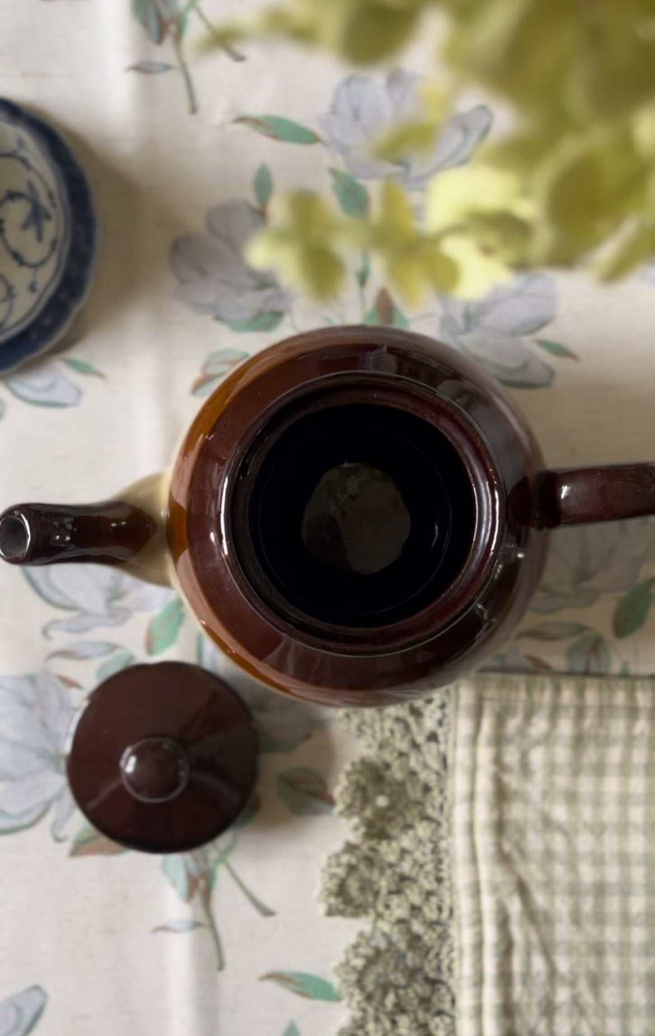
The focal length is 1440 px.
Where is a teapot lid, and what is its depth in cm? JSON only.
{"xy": [162, 757], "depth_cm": 56.9}
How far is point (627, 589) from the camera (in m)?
0.615
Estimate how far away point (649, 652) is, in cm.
61.4
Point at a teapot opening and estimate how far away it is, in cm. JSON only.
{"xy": [352, 515], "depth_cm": 49.6}
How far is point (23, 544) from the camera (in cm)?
46.8
